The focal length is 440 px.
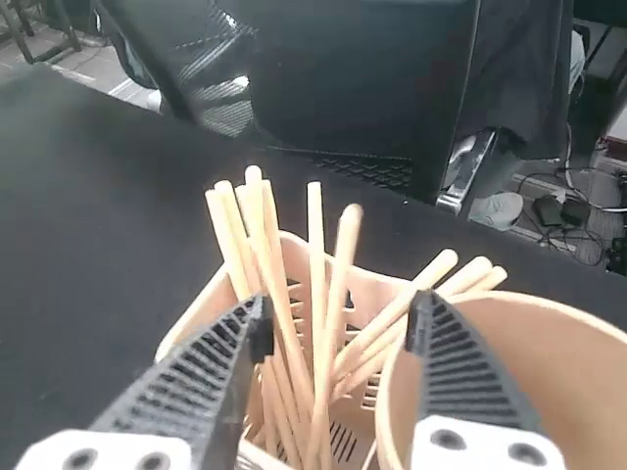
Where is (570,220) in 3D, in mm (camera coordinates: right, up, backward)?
(673, 19, -1145)

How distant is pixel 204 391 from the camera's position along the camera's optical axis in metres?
0.088

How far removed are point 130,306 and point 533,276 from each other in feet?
0.986

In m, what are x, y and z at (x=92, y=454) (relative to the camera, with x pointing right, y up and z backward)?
(-0.035, -0.037, -0.072)

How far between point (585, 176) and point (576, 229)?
0.215 meters

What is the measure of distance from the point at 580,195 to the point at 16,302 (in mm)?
1311

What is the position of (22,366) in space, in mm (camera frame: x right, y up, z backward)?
(-192, -93, -300)

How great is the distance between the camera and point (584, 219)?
3.735ft

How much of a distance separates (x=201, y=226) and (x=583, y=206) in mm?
1134

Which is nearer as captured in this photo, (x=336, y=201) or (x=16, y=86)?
(x=336, y=201)

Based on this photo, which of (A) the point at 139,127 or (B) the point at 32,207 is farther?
(A) the point at 139,127

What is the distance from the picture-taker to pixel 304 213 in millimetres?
377

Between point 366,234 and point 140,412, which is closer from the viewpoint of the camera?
point 140,412

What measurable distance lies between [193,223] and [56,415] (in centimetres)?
16.4

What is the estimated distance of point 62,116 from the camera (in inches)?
17.84

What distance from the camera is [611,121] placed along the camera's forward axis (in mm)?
1273

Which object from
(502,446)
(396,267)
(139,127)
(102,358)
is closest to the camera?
(502,446)

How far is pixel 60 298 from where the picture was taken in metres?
0.330

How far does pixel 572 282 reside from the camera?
33.4 centimetres

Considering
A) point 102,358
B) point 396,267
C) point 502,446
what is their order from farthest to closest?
point 396,267
point 102,358
point 502,446

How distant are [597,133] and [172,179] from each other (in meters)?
1.396

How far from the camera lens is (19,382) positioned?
11.56 inches

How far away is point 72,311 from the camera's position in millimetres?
323
